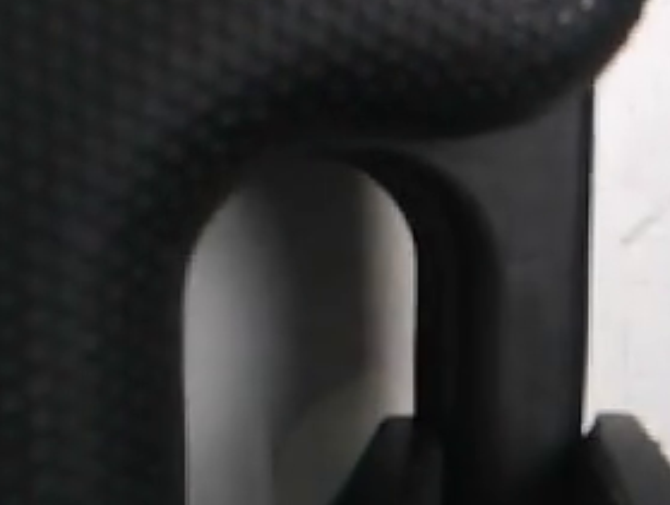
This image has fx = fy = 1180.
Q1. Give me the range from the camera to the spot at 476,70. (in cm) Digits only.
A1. 7.7

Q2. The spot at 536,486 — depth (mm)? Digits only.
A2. 104

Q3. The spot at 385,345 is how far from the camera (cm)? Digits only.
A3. 14.6

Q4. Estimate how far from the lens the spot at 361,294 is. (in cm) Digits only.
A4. 14.5

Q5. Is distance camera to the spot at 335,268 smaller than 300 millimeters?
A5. Yes

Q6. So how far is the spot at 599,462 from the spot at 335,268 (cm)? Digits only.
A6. 5.1

